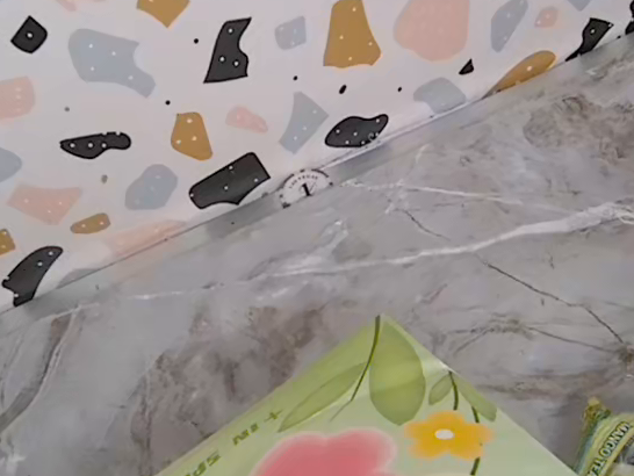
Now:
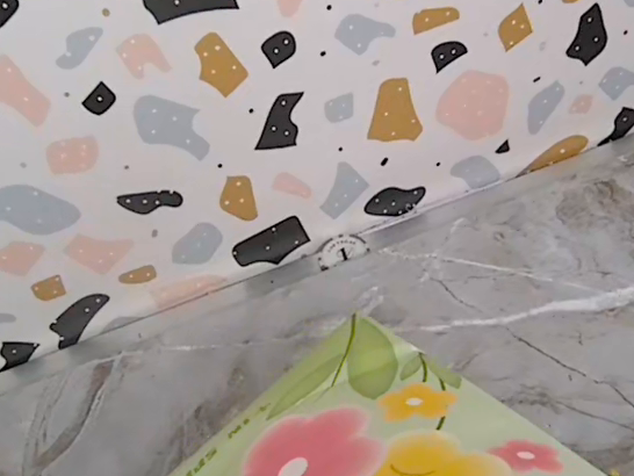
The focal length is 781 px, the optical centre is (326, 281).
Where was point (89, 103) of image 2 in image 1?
[19, 41]
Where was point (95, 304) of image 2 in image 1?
[48, 257]
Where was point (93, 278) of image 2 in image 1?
[43, 229]
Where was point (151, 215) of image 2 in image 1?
[99, 159]
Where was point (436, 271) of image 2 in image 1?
[401, 201]
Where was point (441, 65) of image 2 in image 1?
out of view
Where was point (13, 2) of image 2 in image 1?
out of view
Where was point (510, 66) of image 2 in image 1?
out of view
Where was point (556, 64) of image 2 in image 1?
out of view
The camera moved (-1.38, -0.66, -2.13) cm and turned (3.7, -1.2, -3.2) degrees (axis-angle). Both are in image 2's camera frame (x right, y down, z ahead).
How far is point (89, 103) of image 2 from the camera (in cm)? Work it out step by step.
Match in image 1: (19, 41)
Lens distortion: small, but non-square pixels can throw off triangulation
Depth by eye ≈ 46.5 cm
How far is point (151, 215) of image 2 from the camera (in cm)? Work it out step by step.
Match in image 1: (99, 159)
Lens distortion: small, but non-square pixels can throw off triangulation
Depth by eye ≈ 53.4 cm
